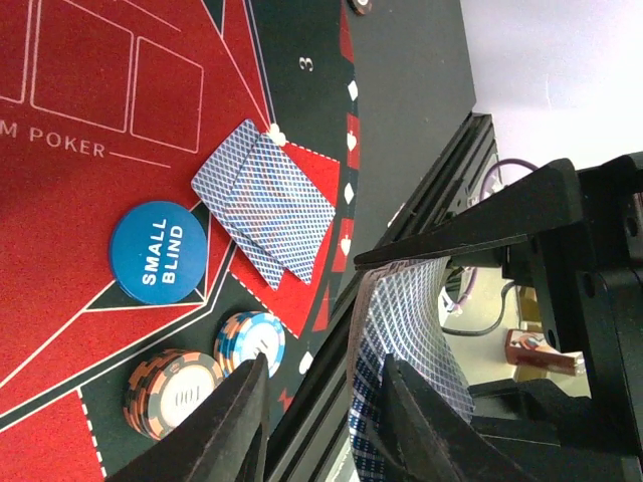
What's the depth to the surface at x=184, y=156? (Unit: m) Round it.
Approx. 0.20 metres.

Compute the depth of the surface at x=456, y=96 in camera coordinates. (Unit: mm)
Approx. 528 millimetres.

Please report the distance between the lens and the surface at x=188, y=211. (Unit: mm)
Approx. 193 millimetres.

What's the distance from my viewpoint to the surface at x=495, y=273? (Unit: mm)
Approx. 696 millimetres.

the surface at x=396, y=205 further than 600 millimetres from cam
No.

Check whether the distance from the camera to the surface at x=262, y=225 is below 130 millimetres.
No.

